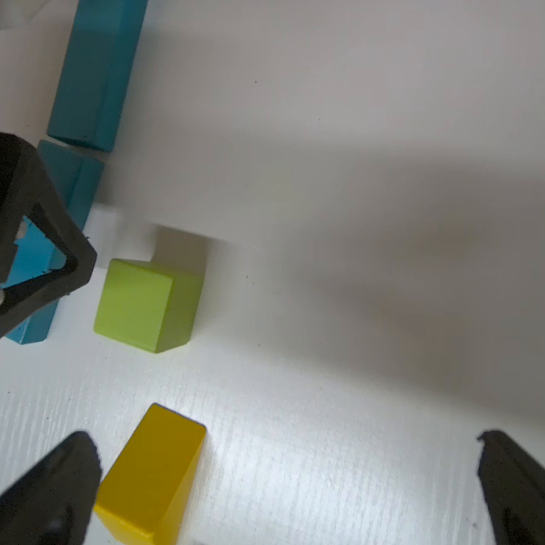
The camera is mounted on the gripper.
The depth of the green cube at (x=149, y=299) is 164 mm.
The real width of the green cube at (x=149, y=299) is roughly 40 mm.
